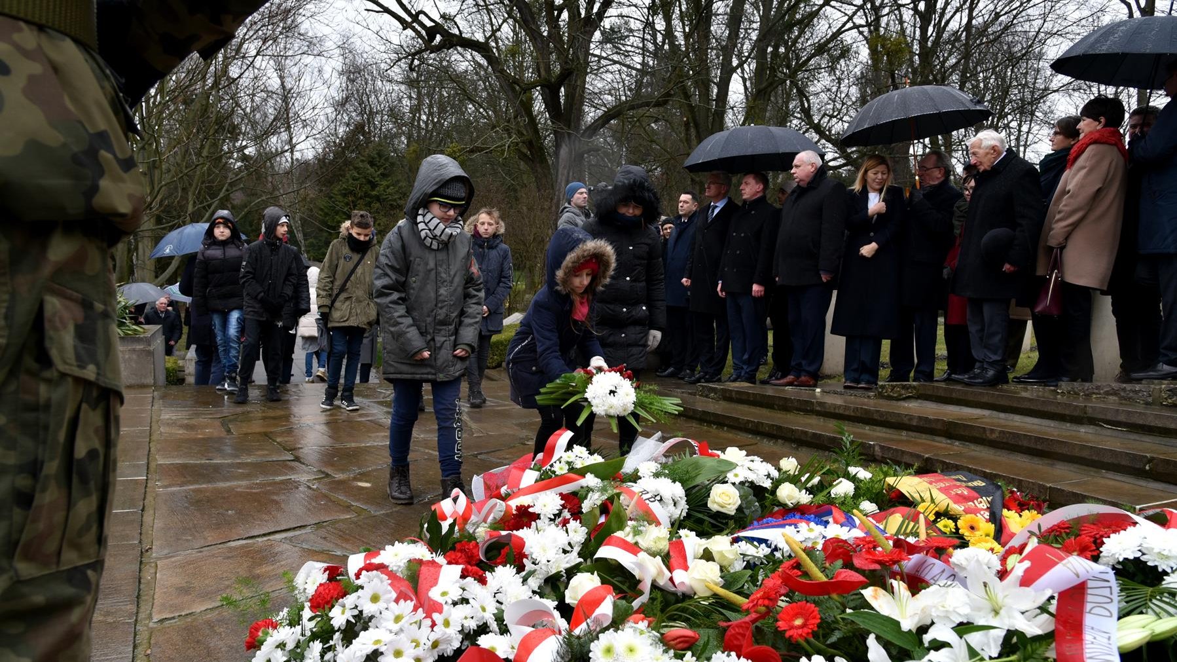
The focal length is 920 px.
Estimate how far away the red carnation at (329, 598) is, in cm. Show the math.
Edges: (309, 606), (344, 588)
Real span ≈ 10.5 cm
Span in pixels = sqrt((344 - 309)^2 + (606 - 588)^2) = 39 px
Depth = focal length * real span / span in pixels = 920 * 10.5 / 39 = 247.7 cm
